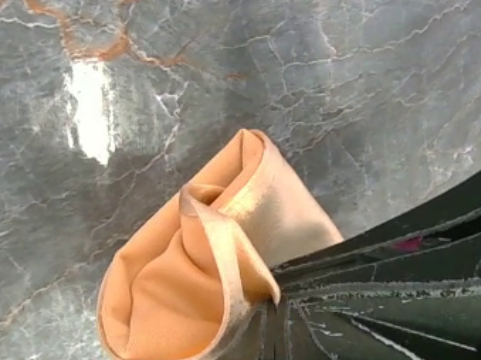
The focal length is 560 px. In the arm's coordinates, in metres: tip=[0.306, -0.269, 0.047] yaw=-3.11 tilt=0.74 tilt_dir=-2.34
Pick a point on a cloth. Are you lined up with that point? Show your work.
Cloth: pixel (180, 291)
Going straight down, the gripper lands at: (210, 264)
Error right in the picture ≈ -0.018 m
Error up in the picture ≈ 0.004 m
Picture right, in the arm's axes = (cos(yaw), sin(yaw)) = (cos(-3.11), sin(-3.11)) = (-1.000, -0.032)
Picture up, in the arm's axes = (-sin(yaw), cos(yaw)) = (0.032, -1.000)
Move = error right * picture right + error up * picture up = -0.018 * (-1.000, -0.032) + 0.004 * (0.032, -1.000) = (0.018, -0.003) m
Goal = tip + move = (0.306, -0.269) + (0.018, -0.003) = (0.324, -0.272) m
Distance to move = sqrt(0.018^2 + (-0.003)^2) = 0.018 m
Lined up (within 0.02 m)? 0.018 < 0.02, so yes
